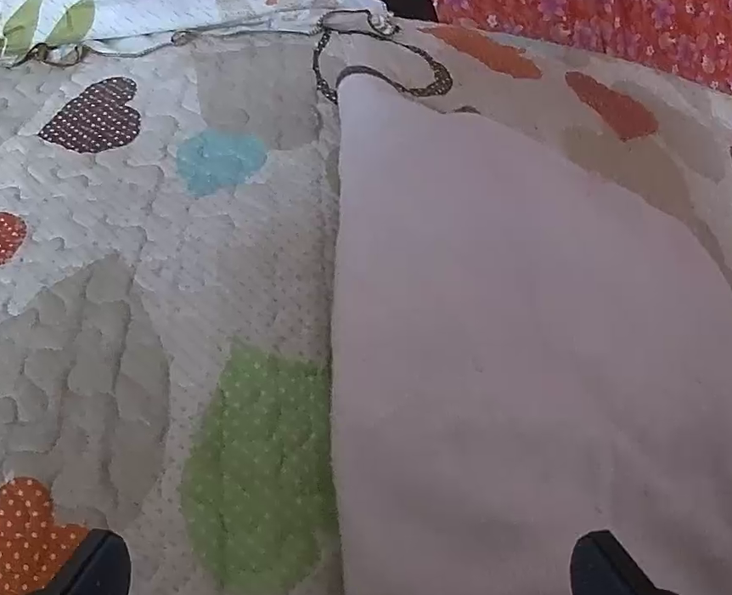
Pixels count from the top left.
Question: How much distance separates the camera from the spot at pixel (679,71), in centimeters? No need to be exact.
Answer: 51

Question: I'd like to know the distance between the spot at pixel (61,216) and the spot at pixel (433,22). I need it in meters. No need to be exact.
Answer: 0.40

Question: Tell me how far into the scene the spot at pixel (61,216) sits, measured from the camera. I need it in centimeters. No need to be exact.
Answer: 24

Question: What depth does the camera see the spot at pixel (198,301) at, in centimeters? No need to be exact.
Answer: 22

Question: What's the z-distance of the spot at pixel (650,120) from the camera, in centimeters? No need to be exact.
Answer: 40

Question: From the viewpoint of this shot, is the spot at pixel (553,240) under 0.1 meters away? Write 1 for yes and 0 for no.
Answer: 0

